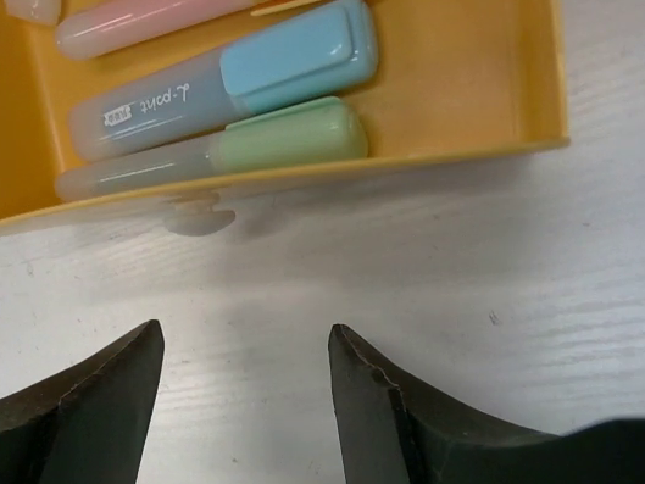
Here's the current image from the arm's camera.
Measured across, the blue-capped highlighter at (320, 53) comes to 22 millimeters.
Between the blue-capped highlighter at (320, 53) and the pink-orange highlighter at (155, 10), the more distant from the lens is the pink-orange highlighter.
The green-ended highlighter at (317, 132) lies at roughly 137 millimeters from the camera.
